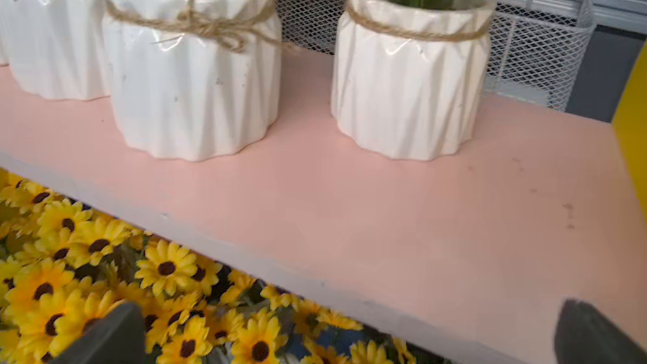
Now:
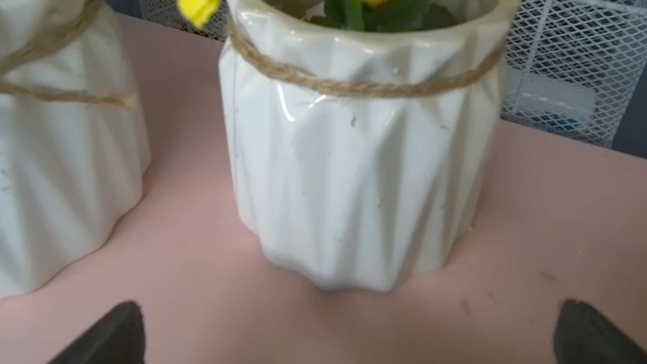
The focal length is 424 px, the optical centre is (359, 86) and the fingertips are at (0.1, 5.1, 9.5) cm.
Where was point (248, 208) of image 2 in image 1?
[350, 116]
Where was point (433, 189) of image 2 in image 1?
[455, 93]
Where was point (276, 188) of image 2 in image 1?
[374, 95]
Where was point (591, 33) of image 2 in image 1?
[542, 43]
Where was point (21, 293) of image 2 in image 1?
[231, 153]
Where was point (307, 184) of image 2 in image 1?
[393, 89]
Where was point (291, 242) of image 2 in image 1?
[378, 128]
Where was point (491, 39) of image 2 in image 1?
[484, 17]
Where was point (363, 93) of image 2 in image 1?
[426, 37]
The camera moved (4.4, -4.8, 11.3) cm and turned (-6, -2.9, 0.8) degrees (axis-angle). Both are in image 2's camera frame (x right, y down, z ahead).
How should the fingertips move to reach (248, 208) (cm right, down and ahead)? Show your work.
In image 1: (350, 116)
Lens distortion: small
Without the rotation = (350, 116) rotated by (6, 2.9, -0.8) degrees = (372, 72)
Disparity in y = 72 - 208 = -136 px
Pixels from centre = 72 - 86 = -14 px
Depth = (focal length * move down - pixels from centre * move ahead) / disparity = (424 * (-4.8) - (-14) * 11.3) / (-136) = (-2035.2 - (-158.2)) / (-136) = -1877 / (-136) = 13.8 cm
Right of the camera: about -3.6 cm
Down from the camera: about 3.7 cm
Offset = (right, down, depth) - fingertips = (-3.6, 3.7, 13.8) - (0.1, 5.1, 9.5) = (-3.7, -1.4, 4.3) cm
Is that point where the fingertips would close? no
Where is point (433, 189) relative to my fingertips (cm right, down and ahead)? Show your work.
In image 1: (455, 93)
Lens distortion: small
Without the rotation = (455, 93) rotated by (6, 2.9, -0.8) degrees = (478, 47)
Disparity in y = 47 - 189 = -142 px
Pixels from centre = 47 - 86 = -39 px
Depth = (focal length * move down - pixels from centre * move ahead) / disparity = (424 * (-4.8) - (-39) * 11.3) / (-142) = (-2035.2 - (-440.7)) / (-142) = -1594.5 / (-142) = 11.2 cm
Right of the camera = (x - centre x) * depth / focal length = (433 - 359) * 11.2 / 424 = 2.0 cm
Down from the camera = (y - centre y) * depth / focal length = (189 - 86) * 11.2 / 424 = 2.7 cm
Offset = (right, down, depth) - fingertips = (2.0, 2.7, 11.2) - (0.1, 5.1, 9.5) = (1.9, -2.4, 1.7) cm
Is that point where the fingertips would close? no
